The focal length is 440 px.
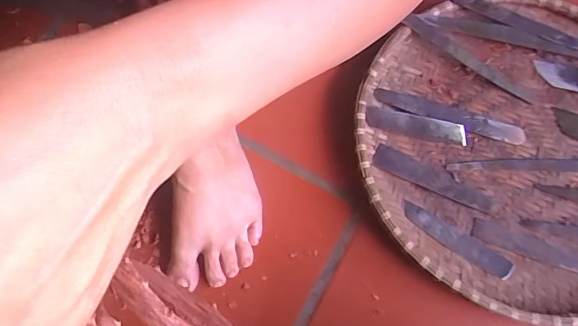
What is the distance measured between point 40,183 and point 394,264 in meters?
0.344

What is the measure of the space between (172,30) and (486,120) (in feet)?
1.282

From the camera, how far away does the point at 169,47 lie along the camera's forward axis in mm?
143

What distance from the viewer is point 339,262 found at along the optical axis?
0.426 metres

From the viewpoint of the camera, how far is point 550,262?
41.0 cm

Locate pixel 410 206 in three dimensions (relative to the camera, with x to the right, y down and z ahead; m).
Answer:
(0.119, 0.043, 0.435)

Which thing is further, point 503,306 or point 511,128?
point 511,128

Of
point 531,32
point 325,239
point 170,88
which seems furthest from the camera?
point 531,32

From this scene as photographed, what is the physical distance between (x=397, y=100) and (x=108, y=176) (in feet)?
1.240

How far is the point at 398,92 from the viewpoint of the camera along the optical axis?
0.467 metres

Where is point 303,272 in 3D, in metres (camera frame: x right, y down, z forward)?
(0.014, 0.105, 0.427)

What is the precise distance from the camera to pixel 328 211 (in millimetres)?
439

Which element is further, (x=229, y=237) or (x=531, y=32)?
(x=531, y=32)

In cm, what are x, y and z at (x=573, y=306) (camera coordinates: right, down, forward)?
(24.9, 12.6, 38.9)

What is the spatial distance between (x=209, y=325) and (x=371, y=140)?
0.961ft

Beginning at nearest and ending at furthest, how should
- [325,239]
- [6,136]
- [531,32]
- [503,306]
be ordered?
[6,136], [503,306], [325,239], [531,32]

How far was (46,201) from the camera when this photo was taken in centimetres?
11.7

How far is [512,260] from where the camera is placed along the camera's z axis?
1.356ft

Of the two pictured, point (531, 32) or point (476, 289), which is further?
point (531, 32)

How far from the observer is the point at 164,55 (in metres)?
0.141

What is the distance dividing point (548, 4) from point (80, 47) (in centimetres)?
49.3

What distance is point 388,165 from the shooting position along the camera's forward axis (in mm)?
443

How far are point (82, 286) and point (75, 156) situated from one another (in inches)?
1.48
